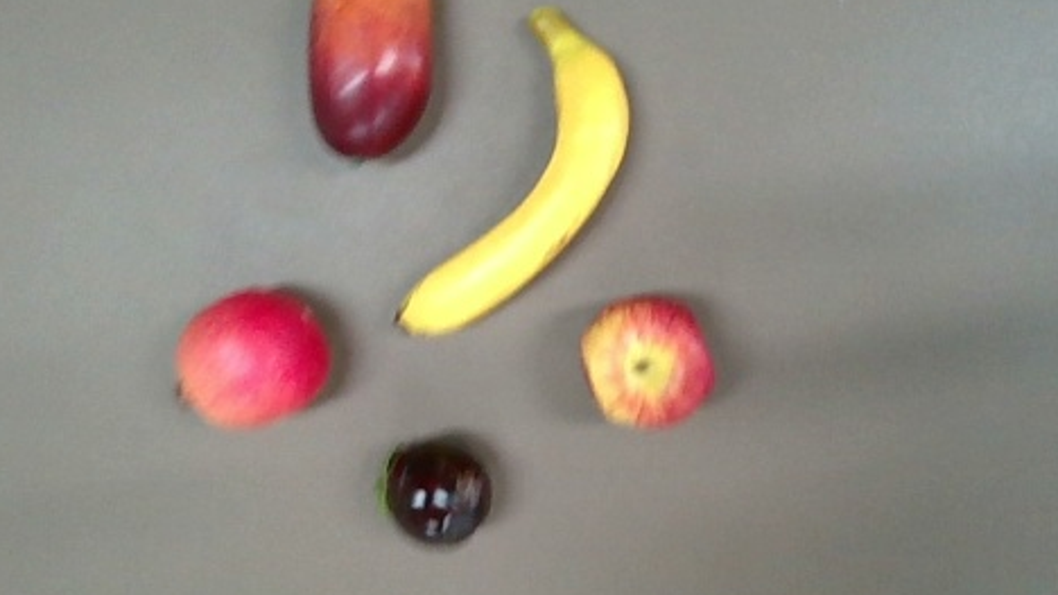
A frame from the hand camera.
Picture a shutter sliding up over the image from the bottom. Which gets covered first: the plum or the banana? The plum
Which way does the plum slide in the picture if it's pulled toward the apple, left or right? Right
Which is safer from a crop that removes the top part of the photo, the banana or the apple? The apple
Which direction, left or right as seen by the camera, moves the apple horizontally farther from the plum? Right
